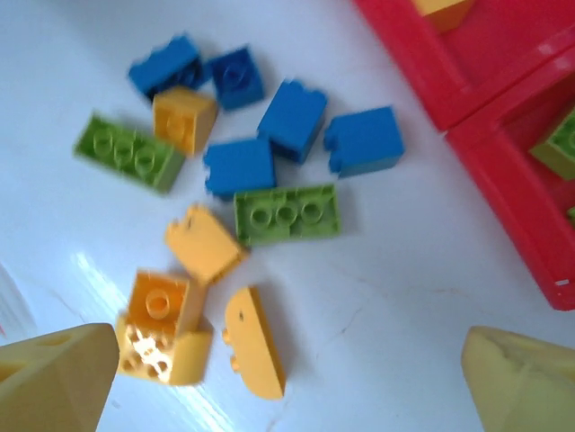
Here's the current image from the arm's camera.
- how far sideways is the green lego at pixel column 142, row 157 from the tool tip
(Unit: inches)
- 3.8in left to line up with the green lego at pixel column 142, row 157.
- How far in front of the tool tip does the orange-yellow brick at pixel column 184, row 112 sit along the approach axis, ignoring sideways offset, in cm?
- That'd be 16.0cm.
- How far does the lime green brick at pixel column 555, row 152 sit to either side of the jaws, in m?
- Something like 0.164m right.
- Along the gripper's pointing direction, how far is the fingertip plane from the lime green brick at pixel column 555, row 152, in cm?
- About 14.3cm, forward only.
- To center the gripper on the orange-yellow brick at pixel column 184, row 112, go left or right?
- Left, that's it.
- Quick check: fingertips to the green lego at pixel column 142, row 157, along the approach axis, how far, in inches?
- 6.1in or so.
